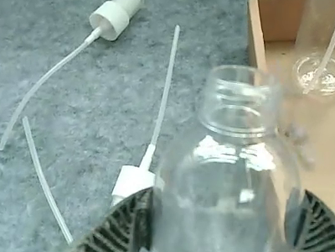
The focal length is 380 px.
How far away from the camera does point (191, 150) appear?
0.348 feet

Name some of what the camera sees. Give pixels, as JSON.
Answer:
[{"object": "uncapped clear bottle", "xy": [230, 176]}]

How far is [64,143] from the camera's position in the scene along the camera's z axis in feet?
0.788

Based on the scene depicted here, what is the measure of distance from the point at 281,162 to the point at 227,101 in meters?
0.022

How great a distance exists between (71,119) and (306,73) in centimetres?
15.3

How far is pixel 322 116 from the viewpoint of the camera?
0.734ft

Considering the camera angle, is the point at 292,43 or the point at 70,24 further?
the point at 70,24

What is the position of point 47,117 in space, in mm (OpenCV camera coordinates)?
(-76, -5, 252)

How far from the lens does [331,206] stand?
0.196m

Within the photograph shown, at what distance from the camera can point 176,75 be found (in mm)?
257

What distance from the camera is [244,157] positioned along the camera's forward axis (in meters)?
0.099

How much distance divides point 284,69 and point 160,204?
16.8cm

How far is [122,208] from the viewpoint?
111mm

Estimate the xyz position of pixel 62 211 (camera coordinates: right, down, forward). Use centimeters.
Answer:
(-5.8, 4.7, 21.7)

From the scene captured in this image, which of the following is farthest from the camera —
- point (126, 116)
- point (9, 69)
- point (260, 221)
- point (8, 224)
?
point (9, 69)

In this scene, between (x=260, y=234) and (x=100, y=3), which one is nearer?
(x=260, y=234)

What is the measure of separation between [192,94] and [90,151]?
7.3cm

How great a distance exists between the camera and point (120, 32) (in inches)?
10.70
